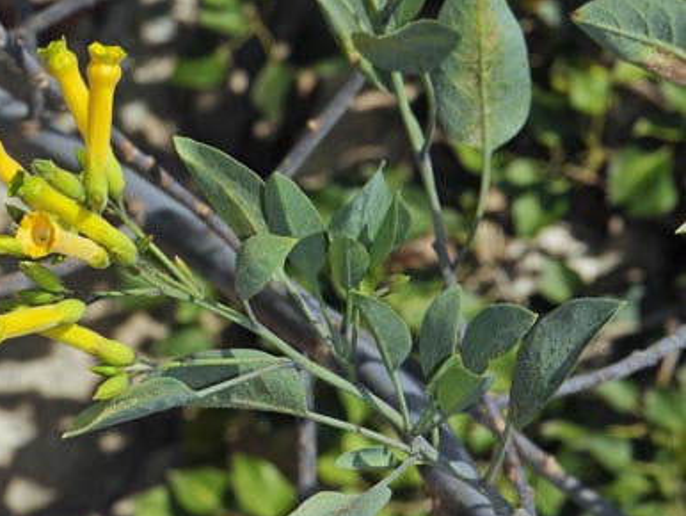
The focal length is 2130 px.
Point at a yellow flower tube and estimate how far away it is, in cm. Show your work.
Position in the image: (100, 120)
Edge pixels: (93, 210), (103, 45)
Size in the image = sqrt((103 - 93)**2 + (210 - 45)**2) = 165 px
True size ~ 3.7 cm
Depth = focal length * true size / size in the image = 2130 * 3.7 / 165 = 47.8 cm
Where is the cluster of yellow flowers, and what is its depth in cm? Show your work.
Position in the image: (57, 212)
Edge pixels: (39, 330), (93, 45)
Size in the image = sqrt((93 - 39)**2 + (330 - 45)**2) = 290 px
True size ~ 6.3 cm
Depth = focal length * true size / size in the image = 2130 * 6.3 / 290 = 46.3 cm
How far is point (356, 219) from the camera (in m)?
0.51
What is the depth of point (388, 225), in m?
0.50
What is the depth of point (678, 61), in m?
0.52
